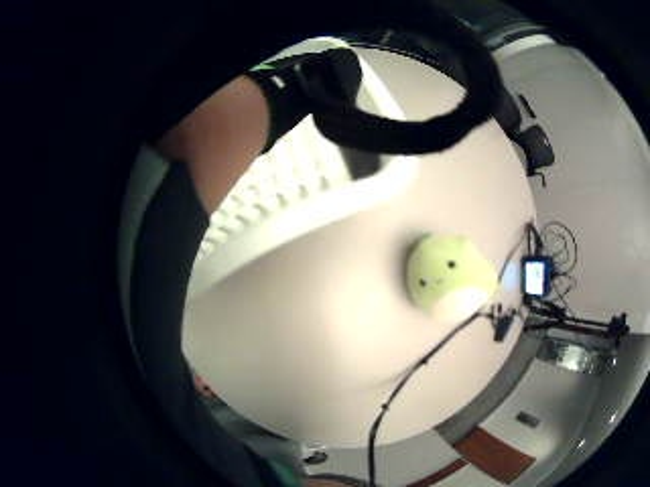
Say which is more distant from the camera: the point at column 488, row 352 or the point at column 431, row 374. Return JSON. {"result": "point at column 488, row 352"}
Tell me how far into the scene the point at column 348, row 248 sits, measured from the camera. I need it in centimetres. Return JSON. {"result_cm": 22.0}
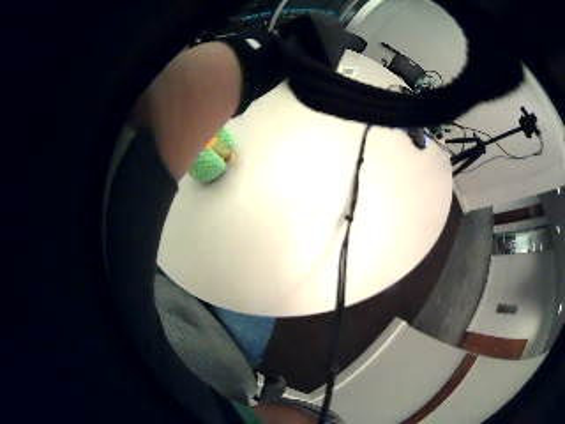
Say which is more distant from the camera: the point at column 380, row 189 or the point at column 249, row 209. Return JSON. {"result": "point at column 380, row 189"}
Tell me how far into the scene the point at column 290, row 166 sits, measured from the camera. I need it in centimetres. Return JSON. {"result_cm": 22.2}
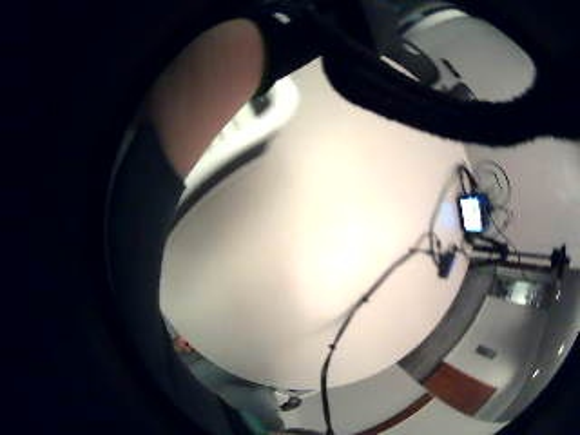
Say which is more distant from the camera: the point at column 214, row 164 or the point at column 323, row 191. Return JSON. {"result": "point at column 323, row 191"}
